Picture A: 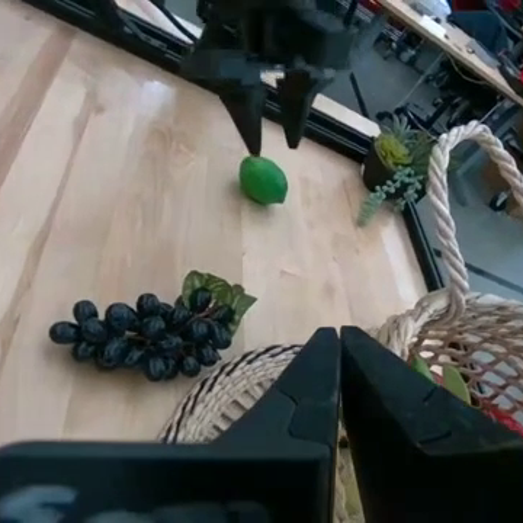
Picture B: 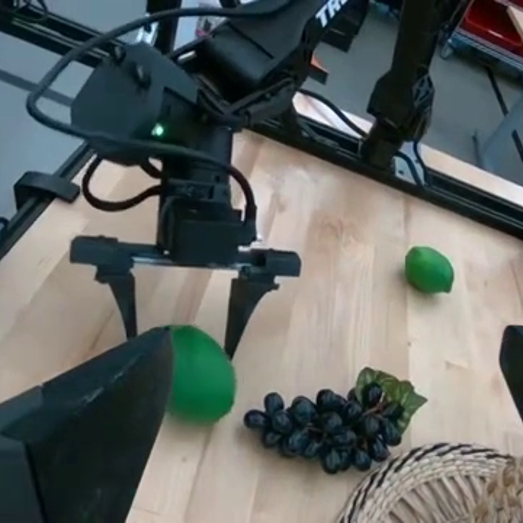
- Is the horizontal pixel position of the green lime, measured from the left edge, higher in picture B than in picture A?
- Yes
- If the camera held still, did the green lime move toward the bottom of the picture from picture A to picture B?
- Yes
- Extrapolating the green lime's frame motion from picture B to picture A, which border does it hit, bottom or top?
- Top
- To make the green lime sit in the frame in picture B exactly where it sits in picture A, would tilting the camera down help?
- Yes
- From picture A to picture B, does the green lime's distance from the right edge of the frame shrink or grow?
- Shrink
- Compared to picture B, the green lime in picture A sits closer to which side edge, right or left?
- Left
